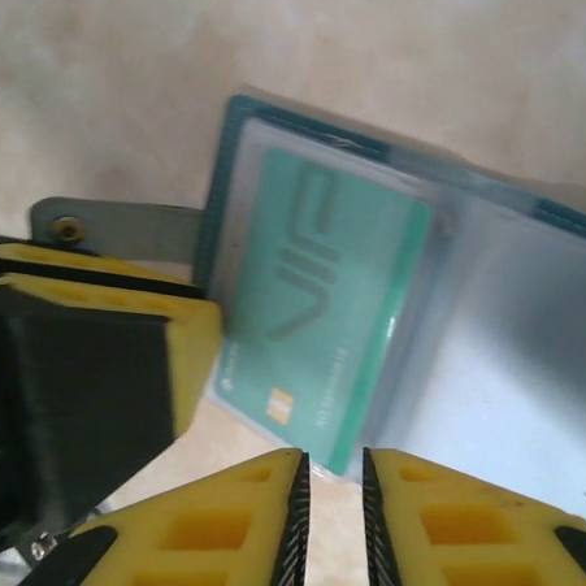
The green credit card near column 335, row 238 sits 7 centimeters from the gripper's fingertips.
